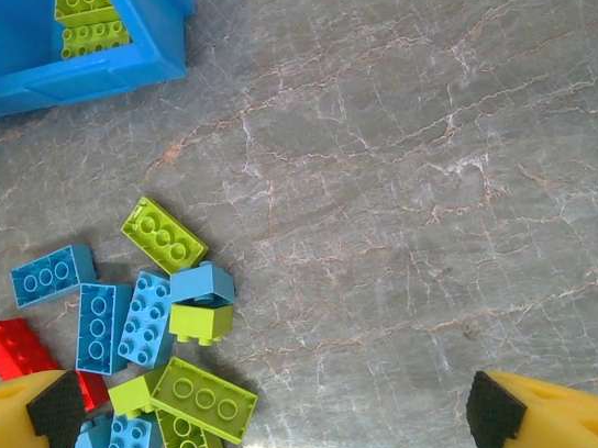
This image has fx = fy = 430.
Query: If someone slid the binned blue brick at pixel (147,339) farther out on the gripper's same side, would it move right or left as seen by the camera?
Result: left
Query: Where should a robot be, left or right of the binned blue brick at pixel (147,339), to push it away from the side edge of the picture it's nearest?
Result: left
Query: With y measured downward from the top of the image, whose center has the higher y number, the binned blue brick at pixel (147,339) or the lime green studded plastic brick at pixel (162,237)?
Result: the binned blue brick
